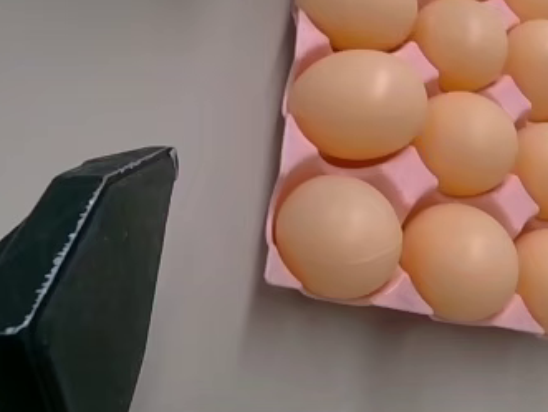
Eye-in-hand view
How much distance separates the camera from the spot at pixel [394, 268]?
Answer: About 20.3 centimetres
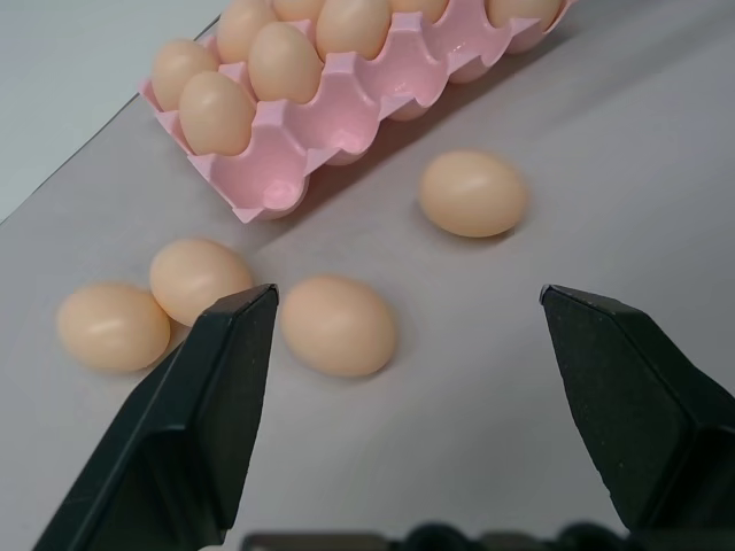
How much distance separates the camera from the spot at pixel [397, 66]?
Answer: About 24.1 centimetres
